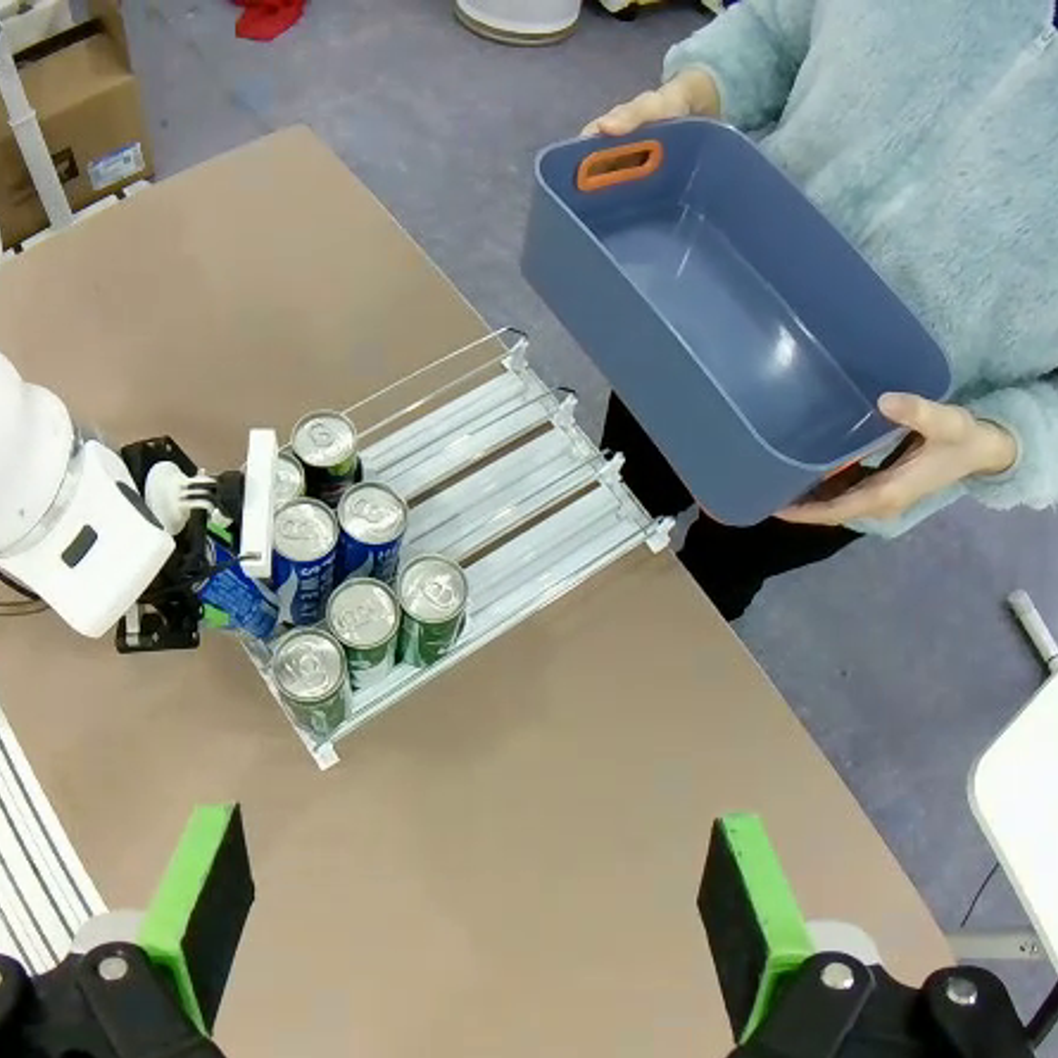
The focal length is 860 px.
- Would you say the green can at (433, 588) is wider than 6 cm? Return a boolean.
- false
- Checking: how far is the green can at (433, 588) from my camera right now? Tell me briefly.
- Looks like 60.5 cm.
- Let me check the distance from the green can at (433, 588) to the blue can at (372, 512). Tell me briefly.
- Somewhere around 7.3 cm.
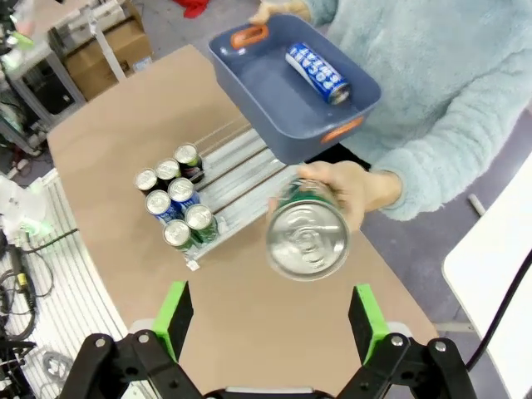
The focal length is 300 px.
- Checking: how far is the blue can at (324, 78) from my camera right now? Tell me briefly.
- Looks like 47.1 cm.
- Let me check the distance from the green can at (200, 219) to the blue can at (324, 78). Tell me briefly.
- Somewhere around 34.5 cm.
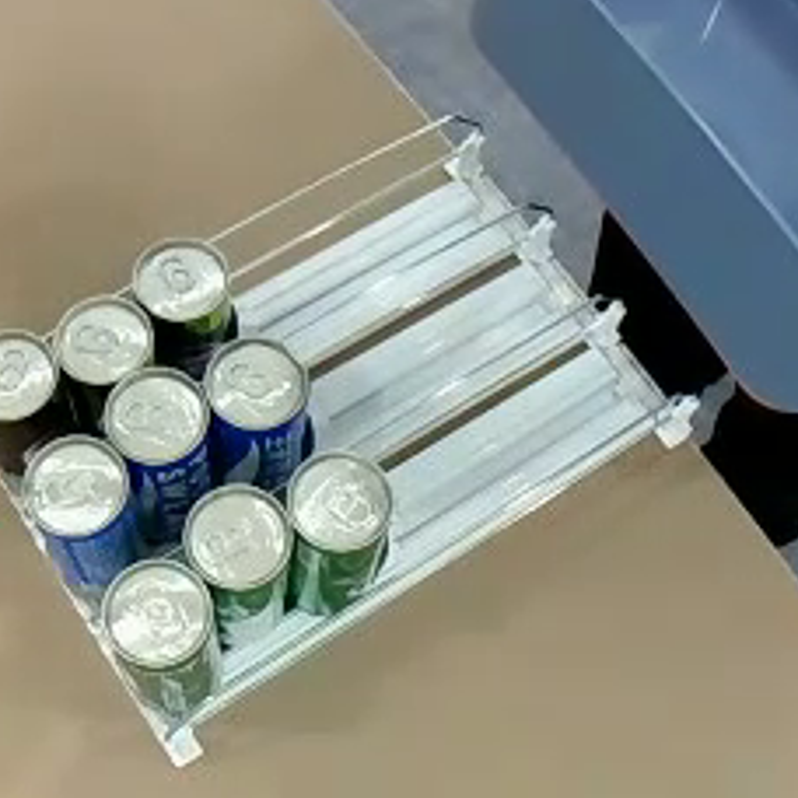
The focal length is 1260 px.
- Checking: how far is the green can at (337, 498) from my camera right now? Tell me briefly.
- Looks like 60.4 cm.
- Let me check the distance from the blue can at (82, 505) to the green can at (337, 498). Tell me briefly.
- Somewhere around 12.3 cm.
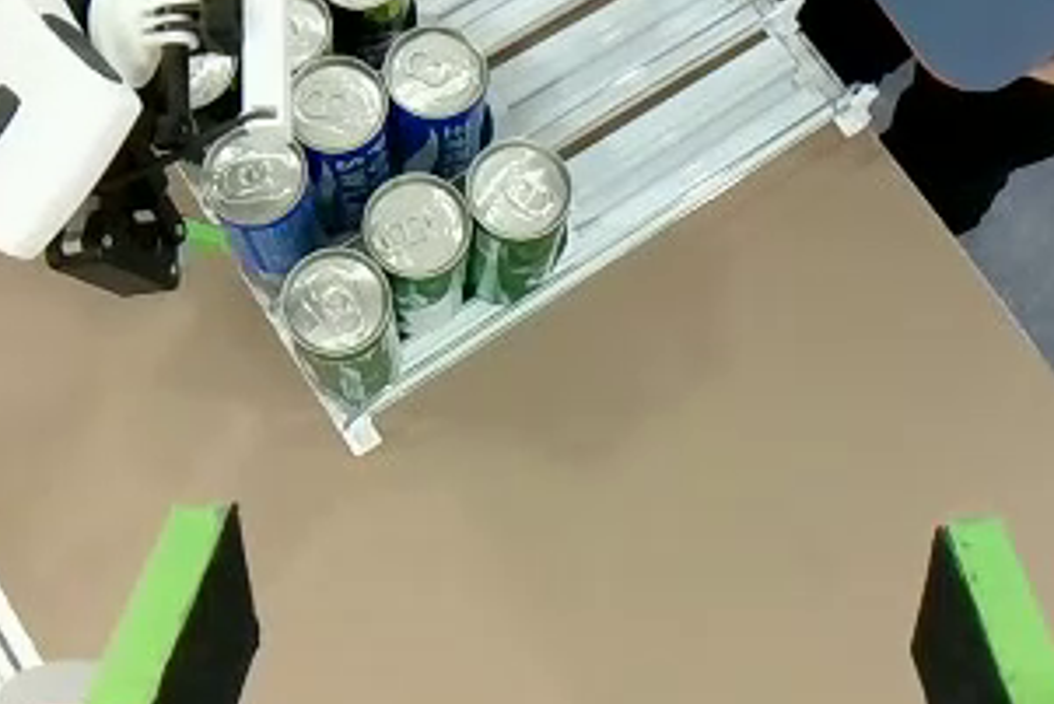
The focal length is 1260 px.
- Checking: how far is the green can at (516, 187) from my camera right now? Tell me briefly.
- Looks like 60.4 cm.
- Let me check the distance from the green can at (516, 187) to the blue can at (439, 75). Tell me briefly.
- Somewhere around 6.9 cm.
